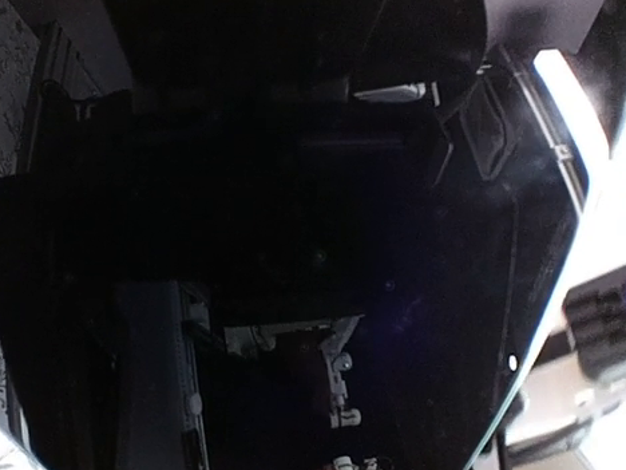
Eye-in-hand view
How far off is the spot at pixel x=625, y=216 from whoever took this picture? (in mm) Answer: roughly 735 millimeters
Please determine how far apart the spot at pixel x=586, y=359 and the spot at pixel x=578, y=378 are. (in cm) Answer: roughly 1.0 centimeters
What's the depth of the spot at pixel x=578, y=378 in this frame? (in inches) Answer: roughly 5.2 inches
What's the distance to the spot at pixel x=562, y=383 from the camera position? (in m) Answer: roughly 0.137 meters
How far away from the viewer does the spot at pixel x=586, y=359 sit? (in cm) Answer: roughly 12.7 centimeters
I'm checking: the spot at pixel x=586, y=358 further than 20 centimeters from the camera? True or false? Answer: false
